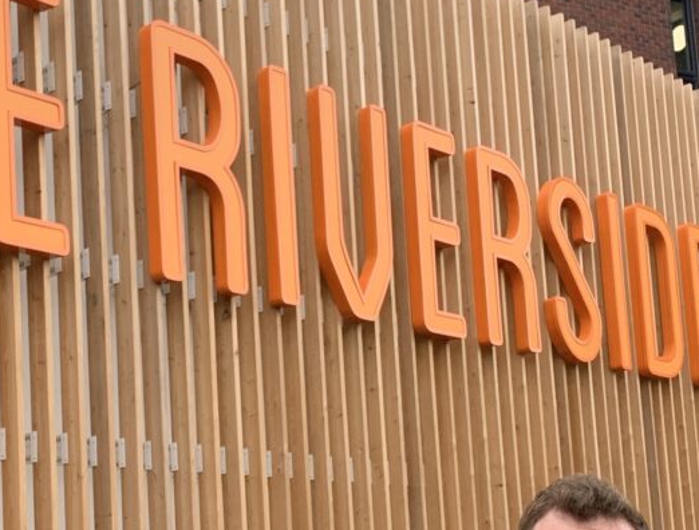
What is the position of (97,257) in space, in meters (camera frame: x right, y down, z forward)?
(-1.34, -0.04, 7.86)

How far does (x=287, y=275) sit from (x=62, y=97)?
178cm

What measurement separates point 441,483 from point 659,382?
3.39 metres

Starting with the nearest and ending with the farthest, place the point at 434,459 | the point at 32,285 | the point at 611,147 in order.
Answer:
the point at 32,285 < the point at 434,459 < the point at 611,147

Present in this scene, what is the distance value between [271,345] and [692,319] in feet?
18.2

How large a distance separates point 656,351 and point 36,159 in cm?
655

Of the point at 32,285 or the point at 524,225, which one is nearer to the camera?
the point at 32,285

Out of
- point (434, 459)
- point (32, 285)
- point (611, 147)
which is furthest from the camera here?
point (611, 147)

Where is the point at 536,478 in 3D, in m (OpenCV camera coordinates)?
(1.35, 1.55, 10.92)

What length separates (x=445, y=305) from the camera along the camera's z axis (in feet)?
33.9

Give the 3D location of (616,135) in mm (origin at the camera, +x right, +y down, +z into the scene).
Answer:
(2255, -1090, 12918)

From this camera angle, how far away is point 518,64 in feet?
39.0

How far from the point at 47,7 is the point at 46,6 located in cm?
2

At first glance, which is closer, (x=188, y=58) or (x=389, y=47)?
(x=188, y=58)

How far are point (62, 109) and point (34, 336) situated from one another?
1200mm

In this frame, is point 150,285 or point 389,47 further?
point 389,47

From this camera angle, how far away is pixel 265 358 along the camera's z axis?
28.8 ft

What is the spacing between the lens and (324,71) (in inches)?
383

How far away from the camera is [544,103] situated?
12.1 m

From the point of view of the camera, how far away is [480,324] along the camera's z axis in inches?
414

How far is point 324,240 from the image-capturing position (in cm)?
922

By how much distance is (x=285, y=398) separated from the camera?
8829 millimetres

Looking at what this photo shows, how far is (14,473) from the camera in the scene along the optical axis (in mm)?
7027
